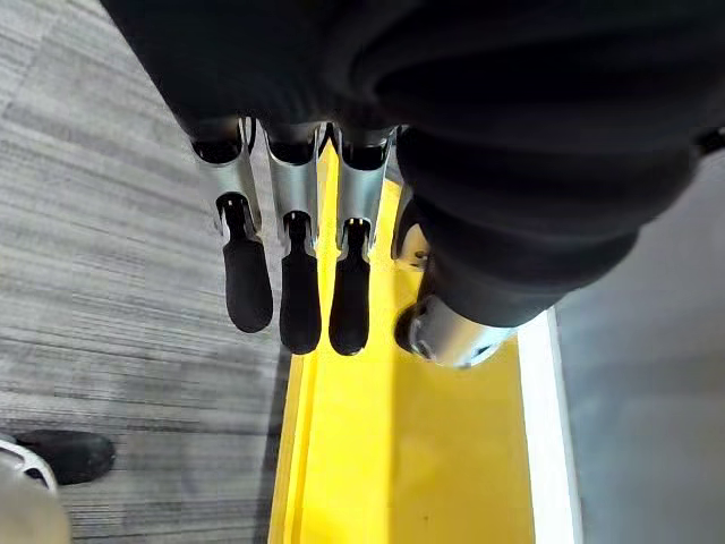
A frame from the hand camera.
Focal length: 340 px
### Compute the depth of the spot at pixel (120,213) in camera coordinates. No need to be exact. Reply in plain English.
54 centimeters from the camera.

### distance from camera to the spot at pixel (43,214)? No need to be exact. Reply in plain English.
Roughly 49 centimeters.

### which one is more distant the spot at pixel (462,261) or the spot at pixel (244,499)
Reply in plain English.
I'd go with the spot at pixel (244,499).

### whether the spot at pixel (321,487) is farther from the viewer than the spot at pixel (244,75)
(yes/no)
Yes.

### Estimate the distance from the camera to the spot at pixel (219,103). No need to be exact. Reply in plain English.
Depth: 7 centimeters.

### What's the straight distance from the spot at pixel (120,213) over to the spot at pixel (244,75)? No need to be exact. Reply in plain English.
61 centimeters

